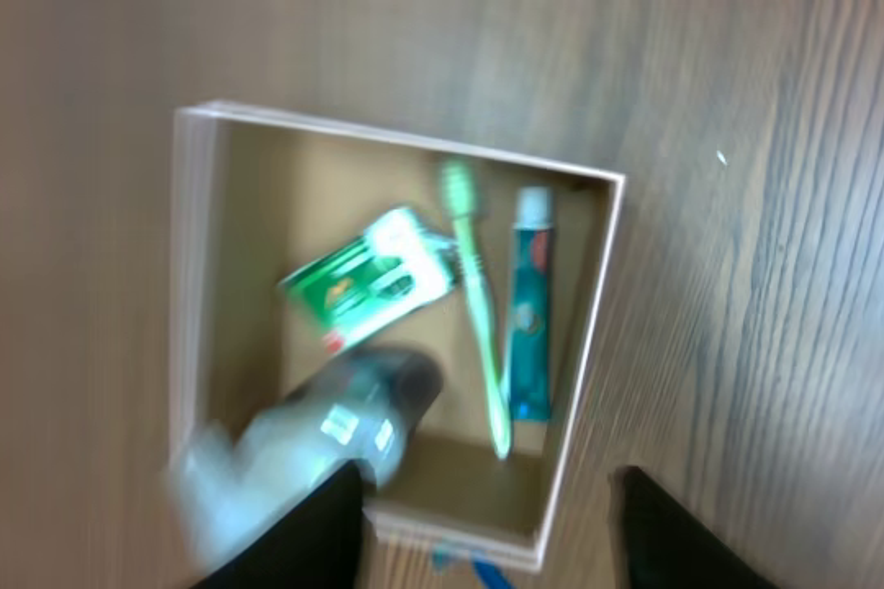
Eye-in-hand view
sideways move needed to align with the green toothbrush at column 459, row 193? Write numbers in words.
one inch left
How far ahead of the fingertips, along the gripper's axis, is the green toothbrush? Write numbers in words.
nine inches
